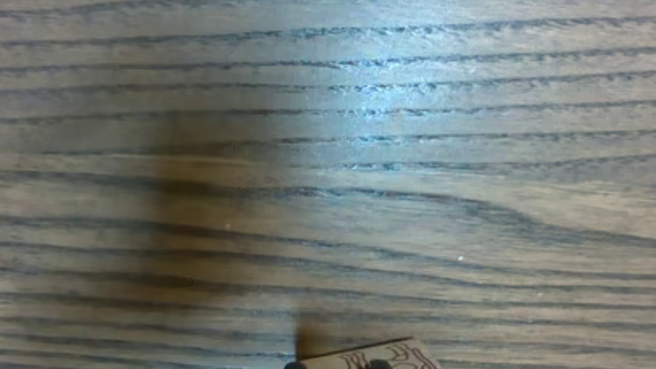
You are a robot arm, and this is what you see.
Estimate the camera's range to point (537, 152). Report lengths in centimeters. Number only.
12.7
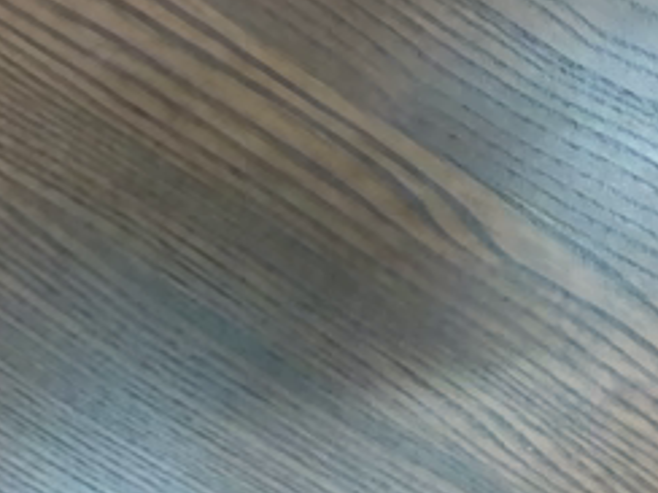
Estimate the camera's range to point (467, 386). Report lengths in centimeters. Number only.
24.9
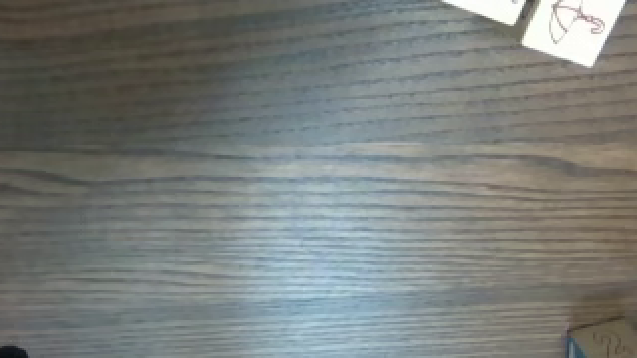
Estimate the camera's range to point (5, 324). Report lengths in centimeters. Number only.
27.0
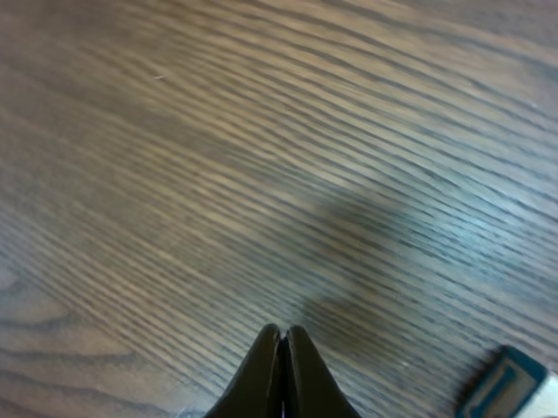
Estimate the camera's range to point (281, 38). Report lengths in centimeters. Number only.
14.9
